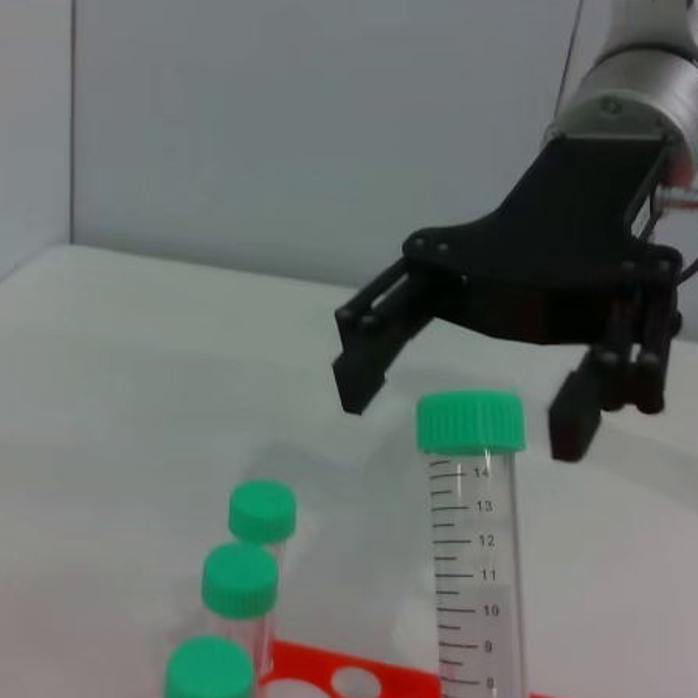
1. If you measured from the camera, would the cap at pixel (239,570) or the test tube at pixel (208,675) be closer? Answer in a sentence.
The test tube is closer to the camera.
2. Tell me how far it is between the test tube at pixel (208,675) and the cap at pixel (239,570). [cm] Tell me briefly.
Approximately 4.0 centimetres.
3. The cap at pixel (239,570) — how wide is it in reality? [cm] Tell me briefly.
About 2.0 centimetres, judging by the image.
